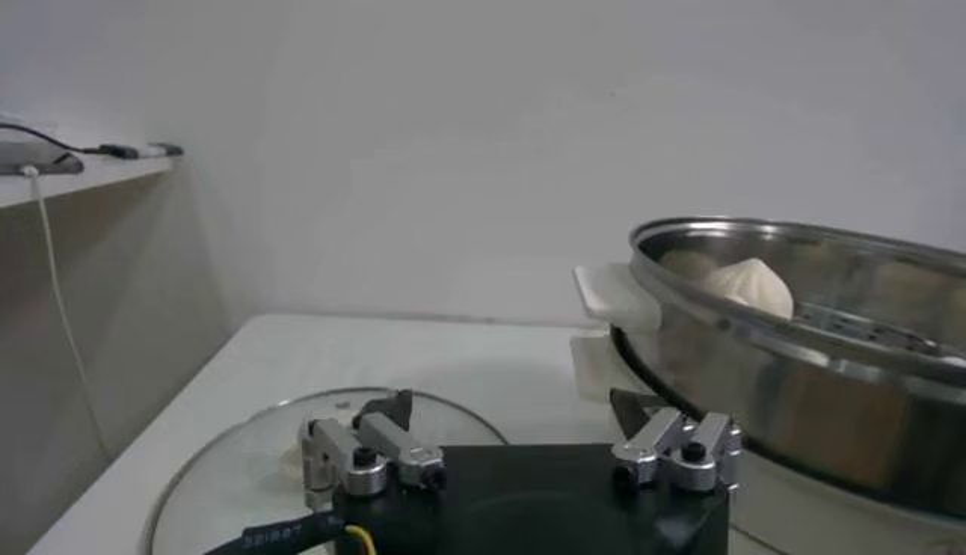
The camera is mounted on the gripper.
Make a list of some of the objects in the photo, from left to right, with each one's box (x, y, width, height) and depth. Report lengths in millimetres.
- white wall shelf: [0, 157, 174, 51], 489 mm
- gray electronic device: [0, 142, 85, 33], 462 mm
- glass pot lid: [146, 388, 360, 167], 409 mm
- stainless steel steamer pot: [625, 217, 341, 300], 217 mm
- white steamed bun: [703, 258, 91, 62], 396 mm

